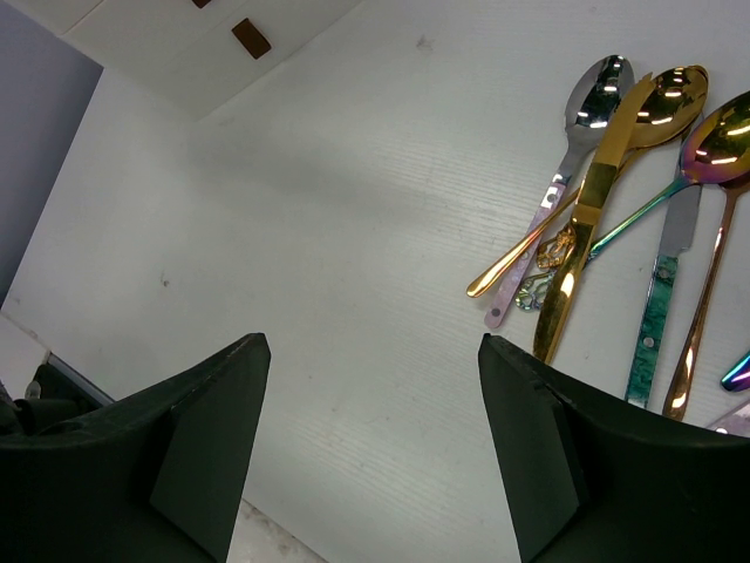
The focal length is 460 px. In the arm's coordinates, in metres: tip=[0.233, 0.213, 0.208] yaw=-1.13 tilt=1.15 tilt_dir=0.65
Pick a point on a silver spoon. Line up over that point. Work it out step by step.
Silver spoon: at (598, 94)
Where the gripper would land: (495, 372)
Gap right in the picture ≈ 0.089 m
Gap up in the picture ≈ 0.188 m
Picture right, in the arm's axes = (cos(yaw), sin(yaw)) = (cos(-1.13), sin(-1.13)) = (0.427, -0.904)
Picture up, in the arm's axes = (-sin(yaw), cos(yaw)) = (0.904, 0.427)
Move = gap right * picture right + gap up * picture up = 0.089 * (0.427, -0.904) + 0.188 * (0.904, 0.427) = (0.208, 0.000) m
New position = tip + move = (0.233, 0.213) + (0.208, 0.000) = (0.441, 0.213) m
Distance to move = sqrt(0.208^2 + 0.000^2) = 0.208 m
Lined up before the move (within 0.02 m)? 0.208 >= 0.02, so no
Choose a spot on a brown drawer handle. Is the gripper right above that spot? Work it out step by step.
Brown drawer handle: at (246, 32)
Where the gripper would land: (495, 372)
Gap right in the picture ≈ -0.197 m
Gap up in the picture ≈ 0.318 m
Picture right, in the arm's axes = (cos(yaw), sin(yaw)) = (cos(-1.13), sin(-1.13)) = (0.427, -0.904)
Picture up, in the arm's axes = (-sin(yaw), cos(yaw)) = (0.904, 0.427)
Move = gap right * picture right + gap up * picture up = -0.197 * (0.427, -0.904) + 0.318 * (0.904, 0.427) = (0.203, 0.314) m
New position = tip + move = (0.233, 0.213) + (0.203, 0.314) = (0.436, 0.527) m
Distance to move = sqrt(0.203^2 + 0.314^2) = 0.374 m
Lined up (within 0.02 m)? 0.374 >= 0.02, so no
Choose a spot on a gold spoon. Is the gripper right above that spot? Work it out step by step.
Gold spoon: at (670, 110)
Where the gripper would land: (495, 372)
Gap right in the picture ≈ 0.130 m
Gap up in the picture ≈ 0.164 m
Picture right, in the arm's axes = (cos(yaw), sin(yaw)) = (cos(-1.13), sin(-1.13)) = (0.427, -0.904)
Picture up, in the arm's axes = (-sin(yaw), cos(yaw)) = (0.904, 0.427)
Move = gap right * picture right + gap up * picture up = 0.130 * (0.427, -0.904) + 0.164 * (0.904, 0.427) = (0.204, -0.047) m
New position = tip + move = (0.233, 0.213) + (0.204, -0.047) = (0.437, 0.166) m
Distance to move = sqrt(0.204^2 + (-0.047)^2) = 0.209 m
Lined up (within 0.02 m)? 0.209 >= 0.02, so no
